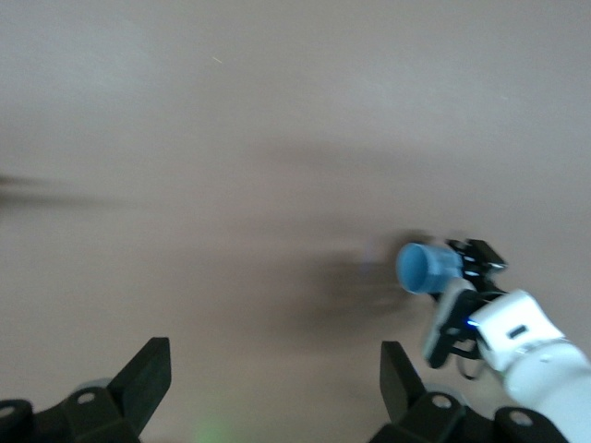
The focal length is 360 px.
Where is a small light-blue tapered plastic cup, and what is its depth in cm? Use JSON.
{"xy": [426, 267], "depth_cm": 51.6}
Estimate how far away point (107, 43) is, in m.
0.409
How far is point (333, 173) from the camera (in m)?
0.521
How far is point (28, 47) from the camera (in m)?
0.394
